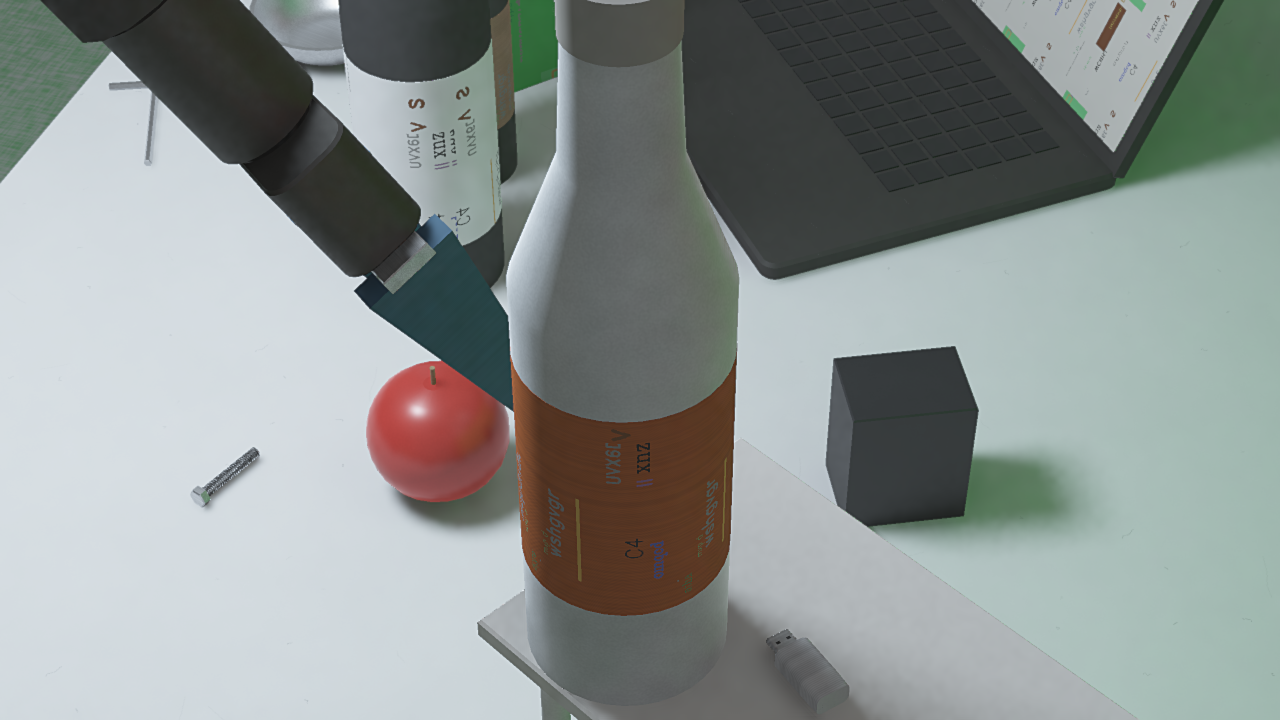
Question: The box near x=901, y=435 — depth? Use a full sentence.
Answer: From where the picture was taken, the box near x=901, y=435 is about 103.4 cm away.

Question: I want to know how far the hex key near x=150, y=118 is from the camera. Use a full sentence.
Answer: The camera sees the hex key near x=150, y=118 at a depth of 131.7 cm.

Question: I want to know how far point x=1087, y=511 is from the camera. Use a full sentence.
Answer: From where the picture was taken, point x=1087, y=511 is about 108.2 cm away.

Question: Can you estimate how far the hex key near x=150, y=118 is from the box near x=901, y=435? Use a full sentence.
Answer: The real-world distance between the box near x=901, y=435 and the hex key near x=150, y=118 is approximately 53.6 cm.

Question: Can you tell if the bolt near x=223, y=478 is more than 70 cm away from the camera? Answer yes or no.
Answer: yes

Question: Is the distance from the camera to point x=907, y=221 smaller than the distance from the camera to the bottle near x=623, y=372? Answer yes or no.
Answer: no

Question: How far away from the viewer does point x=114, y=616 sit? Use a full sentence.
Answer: Point x=114, y=616 lies at roughly 103.5 cm from the camera.

